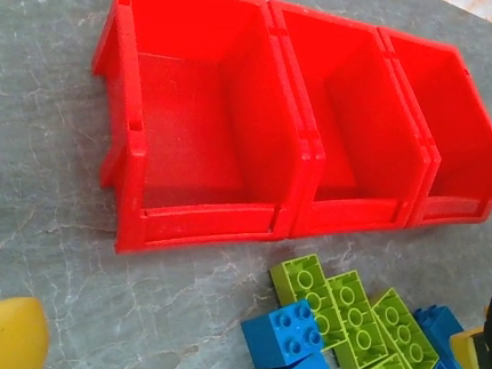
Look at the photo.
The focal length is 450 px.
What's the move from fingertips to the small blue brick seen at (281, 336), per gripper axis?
right: 0.012 m, down: 0.150 m, forward: 0.129 m

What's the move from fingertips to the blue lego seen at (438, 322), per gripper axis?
right: 0.143 m, down: 0.209 m, forward: 0.197 m

